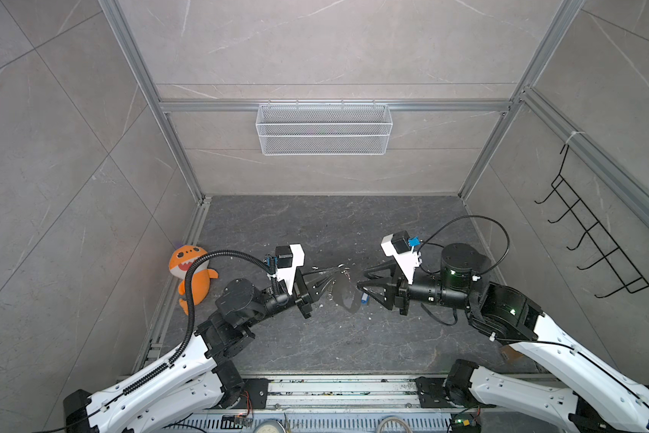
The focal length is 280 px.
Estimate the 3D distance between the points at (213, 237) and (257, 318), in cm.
65.0
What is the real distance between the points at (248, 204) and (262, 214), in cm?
9.0
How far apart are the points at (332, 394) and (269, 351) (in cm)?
21.2
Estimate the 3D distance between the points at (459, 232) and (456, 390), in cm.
62.1
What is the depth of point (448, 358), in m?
0.816
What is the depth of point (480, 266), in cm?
42.4
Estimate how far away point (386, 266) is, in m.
0.567
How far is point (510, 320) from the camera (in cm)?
42.3
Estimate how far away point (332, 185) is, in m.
1.203
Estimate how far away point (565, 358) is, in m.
0.410
